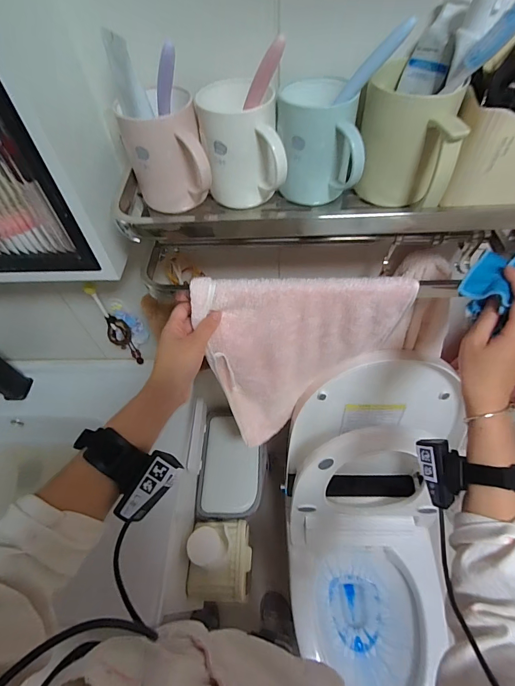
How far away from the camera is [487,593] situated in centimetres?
31.6

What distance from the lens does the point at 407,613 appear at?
88.8 centimetres

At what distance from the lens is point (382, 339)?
1.779 ft

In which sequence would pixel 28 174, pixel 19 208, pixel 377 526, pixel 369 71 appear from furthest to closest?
pixel 377 526 > pixel 19 208 > pixel 28 174 > pixel 369 71

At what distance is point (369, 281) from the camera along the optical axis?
39.5cm

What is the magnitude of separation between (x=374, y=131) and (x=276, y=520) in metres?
1.24

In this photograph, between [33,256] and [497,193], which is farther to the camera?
[33,256]

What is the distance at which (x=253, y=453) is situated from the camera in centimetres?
89.5

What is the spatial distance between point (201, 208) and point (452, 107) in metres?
0.27

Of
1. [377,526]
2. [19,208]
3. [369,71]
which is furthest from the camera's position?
[377,526]

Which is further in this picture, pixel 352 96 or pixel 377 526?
pixel 377 526

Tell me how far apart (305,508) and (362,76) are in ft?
2.75

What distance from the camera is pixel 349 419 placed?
758 millimetres

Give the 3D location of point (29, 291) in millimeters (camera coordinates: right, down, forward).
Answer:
(-480, -108, 730)

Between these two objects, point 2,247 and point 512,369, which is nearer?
point 512,369

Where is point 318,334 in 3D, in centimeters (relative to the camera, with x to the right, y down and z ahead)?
(8.3, -1.2, 47.4)

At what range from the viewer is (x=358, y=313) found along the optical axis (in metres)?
0.43

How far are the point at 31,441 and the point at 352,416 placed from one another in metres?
0.72

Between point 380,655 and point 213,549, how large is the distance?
63.3cm

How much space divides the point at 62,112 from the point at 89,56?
0.08m

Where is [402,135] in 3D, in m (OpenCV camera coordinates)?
(0.138, -0.198, 0.329)

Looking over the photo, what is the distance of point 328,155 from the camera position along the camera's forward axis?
1.149 ft

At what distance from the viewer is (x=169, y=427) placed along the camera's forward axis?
0.68 metres
